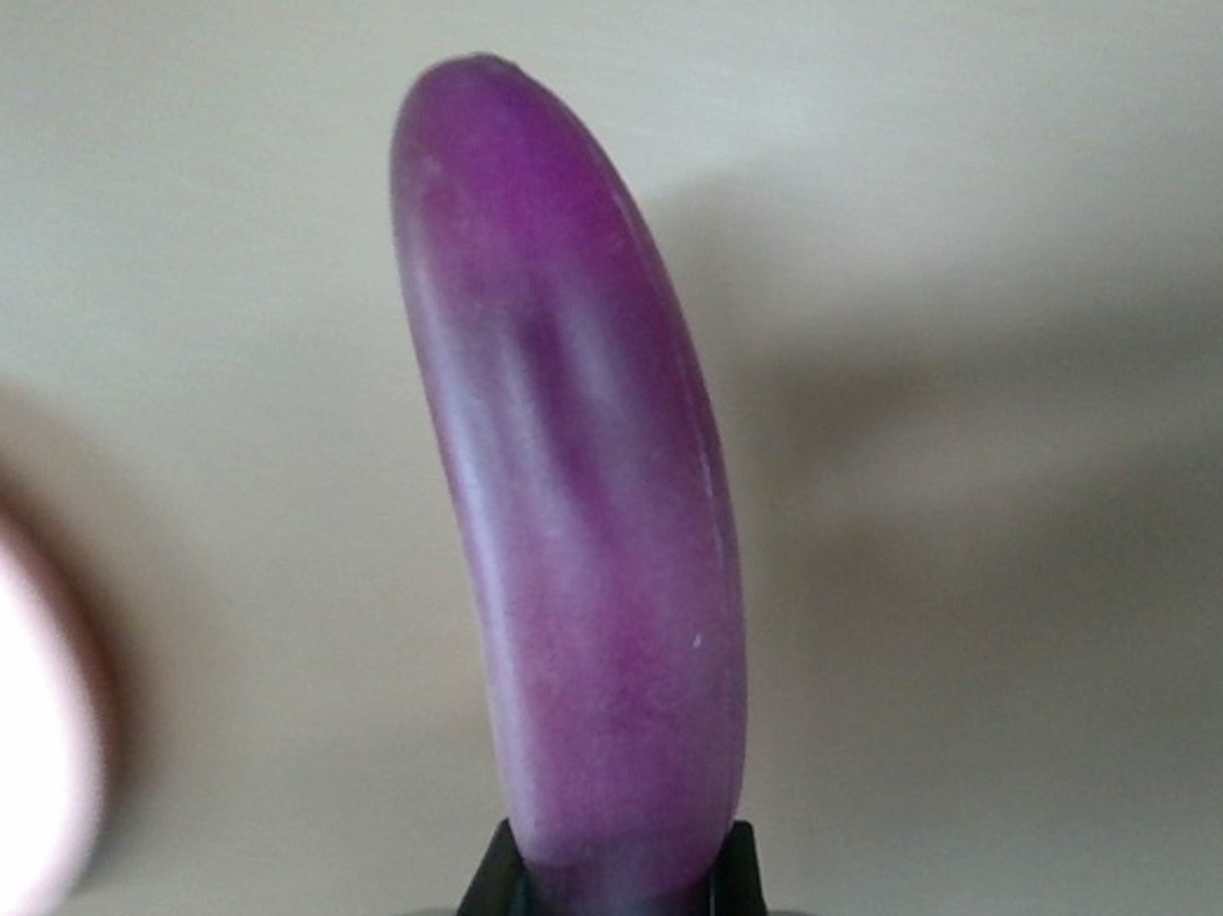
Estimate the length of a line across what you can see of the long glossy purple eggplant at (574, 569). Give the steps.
Physical span ≈ 3.5 cm
Opposite edges: (474, 586), (733, 544)
Span in the image = sqrt((733 - 474)^2 + (586 - 544)^2) = 262 px
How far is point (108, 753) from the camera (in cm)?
29.0
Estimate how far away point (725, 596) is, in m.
0.124
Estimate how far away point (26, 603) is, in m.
0.262
